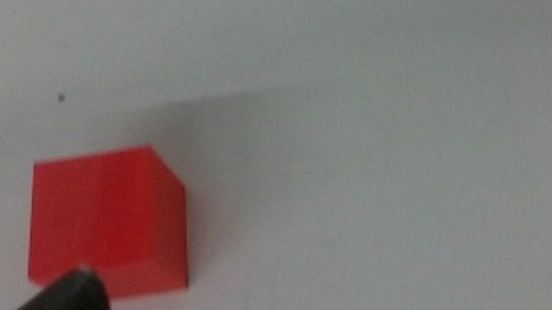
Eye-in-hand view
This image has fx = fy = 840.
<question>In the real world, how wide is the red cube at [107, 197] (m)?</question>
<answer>0.066 meters.</answer>
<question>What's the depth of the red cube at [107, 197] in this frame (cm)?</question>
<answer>33.8 centimeters.</answer>
